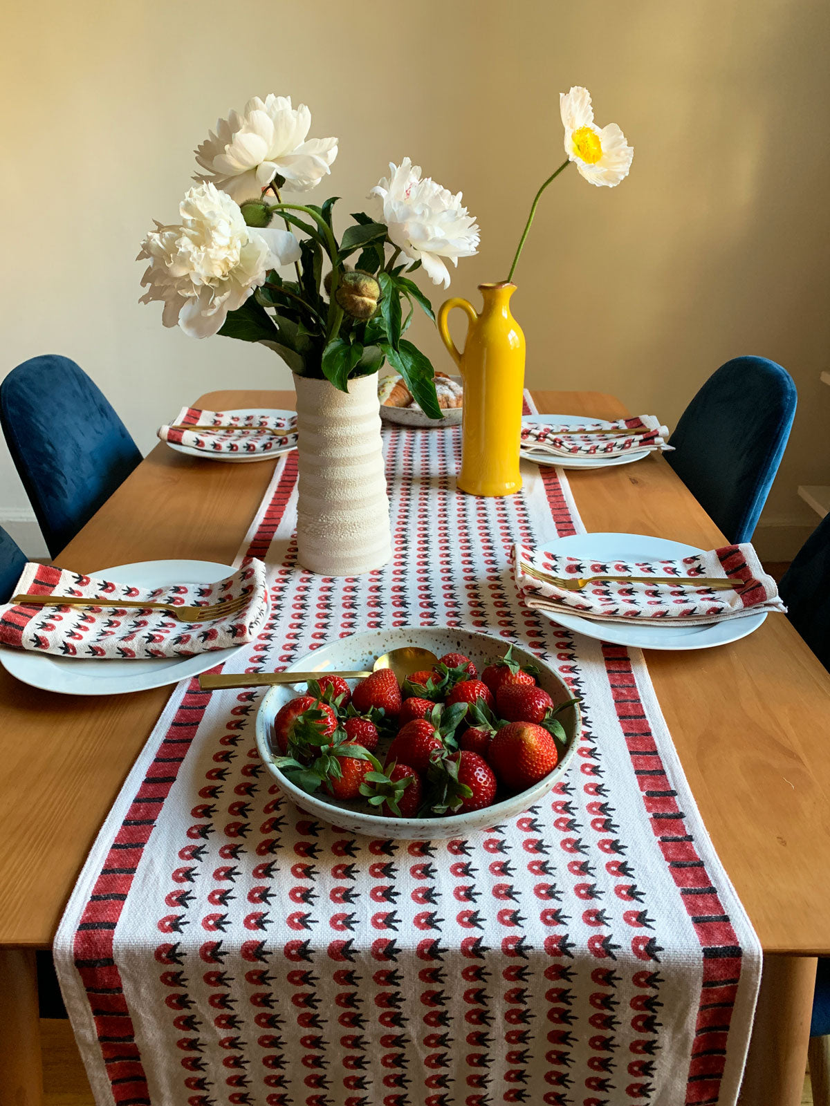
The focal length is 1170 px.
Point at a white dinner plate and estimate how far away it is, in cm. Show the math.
Position in the image: (640, 630)
Edge pixels: (547, 543), (737, 641)
Size in pixels = √((737 − 547)² + (641 − 543)²) = 214 px
Actual size ≈ 20.9 cm
Distance = focal length × actual size / size in pixels = 1170 × 20.9 / 214 = 114.3 cm
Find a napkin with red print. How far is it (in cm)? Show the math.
Position in the image: (649, 593)
Edge pixels: (516, 582), (777, 591)
Size in pixels = √((777 − 516)² + (591 − 582)²) = 261 px
Actual size ≈ 26.2 cm
Distance = focal length × actual size / size in pixels = 1170 × 26.2 / 261 = 117.4 cm
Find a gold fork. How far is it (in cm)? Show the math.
Position in the image: (142, 606)
Edge pixels: (9, 600), (243, 608)
Size in pixels = √((243 − 9)² + (608 − 600)²) = 234 px
Actual size ≈ 23.5 cm
Distance = focal length × actual size / size in pixels = 1170 × 23.5 / 234 = 117.5 cm
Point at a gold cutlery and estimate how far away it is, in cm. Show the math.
Position in the image: (268, 679)
Edge pixels: (199, 686), (436, 659)
Size in pixels = √((436 − 199)² + (686 − 659)²) = 239 px
Actual size ≈ 21.6 cm
Distance = focal length × actual size / size in pixels = 1170 × 21.6 / 239 = 105.7 cm
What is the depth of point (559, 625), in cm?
118.0
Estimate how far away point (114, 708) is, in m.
1.060
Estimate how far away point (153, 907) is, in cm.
85.3
